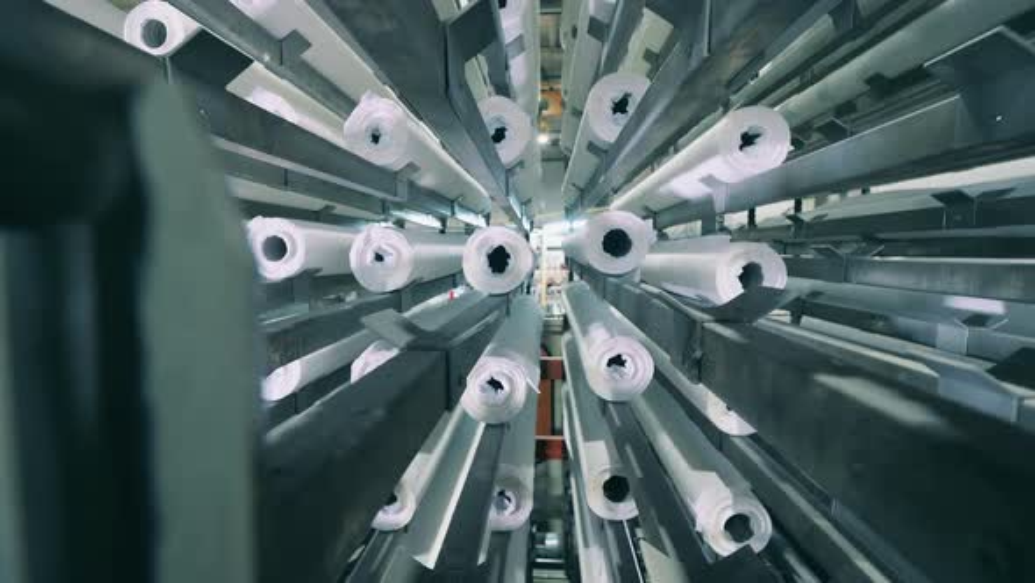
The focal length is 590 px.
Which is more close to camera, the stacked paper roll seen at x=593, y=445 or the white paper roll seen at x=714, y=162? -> The white paper roll.
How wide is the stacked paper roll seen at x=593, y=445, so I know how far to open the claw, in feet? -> Approximately 0.6 feet.
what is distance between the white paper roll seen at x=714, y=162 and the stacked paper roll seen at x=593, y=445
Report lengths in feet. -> Approximately 4.6 feet.
